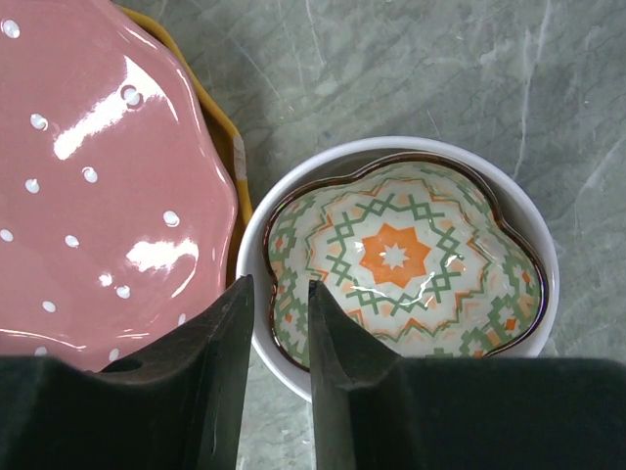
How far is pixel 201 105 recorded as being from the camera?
6.50 inches

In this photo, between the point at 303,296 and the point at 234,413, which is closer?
the point at 234,413

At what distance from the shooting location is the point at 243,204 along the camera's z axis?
0.17 meters

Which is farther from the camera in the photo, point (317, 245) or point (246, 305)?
point (317, 245)

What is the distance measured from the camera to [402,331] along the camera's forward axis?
0.618ft

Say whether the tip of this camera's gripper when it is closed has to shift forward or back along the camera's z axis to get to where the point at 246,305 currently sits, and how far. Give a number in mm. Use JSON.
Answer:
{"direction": "back", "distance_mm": 25}

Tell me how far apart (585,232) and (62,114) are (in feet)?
0.74

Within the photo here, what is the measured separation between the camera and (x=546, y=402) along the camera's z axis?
32 millimetres

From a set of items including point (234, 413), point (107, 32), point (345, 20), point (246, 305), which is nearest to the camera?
point (234, 413)

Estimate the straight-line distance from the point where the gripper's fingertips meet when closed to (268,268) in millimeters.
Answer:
17

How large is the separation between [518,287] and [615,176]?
0.232 feet

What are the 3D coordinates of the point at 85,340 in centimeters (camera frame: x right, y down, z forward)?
(-11.9, 5.5, 21.6)

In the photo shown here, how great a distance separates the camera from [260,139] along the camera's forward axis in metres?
0.19

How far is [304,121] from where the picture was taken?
188 millimetres

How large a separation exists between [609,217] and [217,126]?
0.17 metres

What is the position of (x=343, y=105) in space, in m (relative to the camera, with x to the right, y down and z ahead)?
(0.013, -0.056, 0.184)

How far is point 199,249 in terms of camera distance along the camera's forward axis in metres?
0.18

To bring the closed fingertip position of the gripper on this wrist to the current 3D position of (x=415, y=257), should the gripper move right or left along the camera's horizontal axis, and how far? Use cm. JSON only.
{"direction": "right", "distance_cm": 5.5}

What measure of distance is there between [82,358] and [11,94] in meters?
0.13

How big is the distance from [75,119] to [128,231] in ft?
0.17

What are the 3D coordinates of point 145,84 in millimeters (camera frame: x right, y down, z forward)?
(-64, -57, 159)

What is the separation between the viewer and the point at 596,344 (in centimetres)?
20.1

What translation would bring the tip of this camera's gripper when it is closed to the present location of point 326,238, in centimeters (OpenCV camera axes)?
(1.7, -1.7, 3.3)

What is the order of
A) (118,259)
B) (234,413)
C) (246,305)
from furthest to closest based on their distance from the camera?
1. (118,259)
2. (246,305)
3. (234,413)

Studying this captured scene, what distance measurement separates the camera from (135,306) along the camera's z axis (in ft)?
0.67

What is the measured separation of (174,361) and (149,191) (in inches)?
4.79
